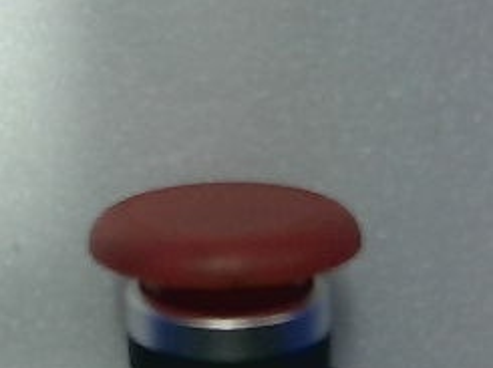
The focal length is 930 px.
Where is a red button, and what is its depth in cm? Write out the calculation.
Position in the image: (204, 234)
Endpoints: (91, 237), (361, 237)
Span in the image = 361 - 91 = 270 px
Actual span: about 4.5 cm
Depth = focal length * actual span / span in the image = 930 * 4.5 / 270 = 15.5 cm
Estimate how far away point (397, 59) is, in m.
0.170
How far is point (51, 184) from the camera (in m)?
0.174
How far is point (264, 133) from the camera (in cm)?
17.2
